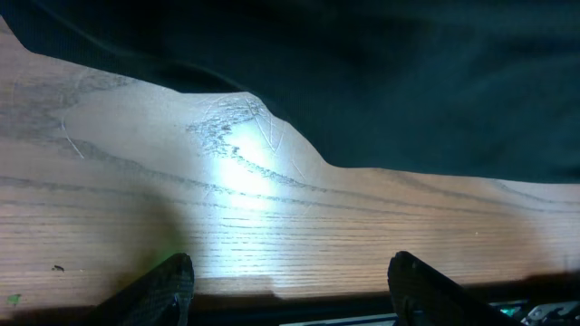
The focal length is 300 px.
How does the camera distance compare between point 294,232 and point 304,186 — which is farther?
point 294,232

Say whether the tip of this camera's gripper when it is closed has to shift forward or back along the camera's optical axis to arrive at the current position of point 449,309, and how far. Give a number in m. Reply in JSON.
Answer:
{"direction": "back", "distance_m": 0.030}

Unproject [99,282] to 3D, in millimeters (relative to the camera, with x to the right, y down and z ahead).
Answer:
(-141, 88, 213)

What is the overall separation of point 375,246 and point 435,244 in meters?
0.064

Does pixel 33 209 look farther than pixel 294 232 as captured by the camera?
No

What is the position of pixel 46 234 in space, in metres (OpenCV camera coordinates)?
(-0.154, 0.045, 0.183)

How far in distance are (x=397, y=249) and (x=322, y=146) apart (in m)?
0.143

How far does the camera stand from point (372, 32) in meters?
0.155

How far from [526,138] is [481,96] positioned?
0.066 metres

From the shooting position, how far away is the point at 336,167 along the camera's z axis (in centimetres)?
20.2

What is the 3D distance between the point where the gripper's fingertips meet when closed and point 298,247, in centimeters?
14.7

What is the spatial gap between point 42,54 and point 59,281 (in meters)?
0.159

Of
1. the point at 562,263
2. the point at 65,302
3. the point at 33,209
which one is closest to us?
the point at 33,209

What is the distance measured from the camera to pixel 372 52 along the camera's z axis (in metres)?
0.161

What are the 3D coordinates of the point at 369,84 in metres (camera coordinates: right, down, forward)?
(0.045, -0.046, 0.172)

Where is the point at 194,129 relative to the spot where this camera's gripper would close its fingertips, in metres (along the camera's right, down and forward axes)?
(-0.054, -0.053, 0.071)

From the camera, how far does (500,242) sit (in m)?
0.300

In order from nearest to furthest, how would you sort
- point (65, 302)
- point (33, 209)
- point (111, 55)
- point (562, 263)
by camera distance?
1. point (111, 55)
2. point (33, 209)
3. point (65, 302)
4. point (562, 263)

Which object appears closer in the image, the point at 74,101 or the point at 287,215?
the point at 74,101

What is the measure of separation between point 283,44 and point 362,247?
184 millimetres

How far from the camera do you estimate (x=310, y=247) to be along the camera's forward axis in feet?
0.792

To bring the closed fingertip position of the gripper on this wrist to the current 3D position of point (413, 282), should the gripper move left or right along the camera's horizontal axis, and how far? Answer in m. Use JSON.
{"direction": "right", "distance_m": 0.034}

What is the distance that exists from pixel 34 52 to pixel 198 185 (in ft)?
0.333

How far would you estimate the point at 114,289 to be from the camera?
0.220 m

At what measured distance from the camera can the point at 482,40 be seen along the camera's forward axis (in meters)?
0.171

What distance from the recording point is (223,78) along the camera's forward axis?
15.1 centimetres

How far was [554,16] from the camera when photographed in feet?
0.563
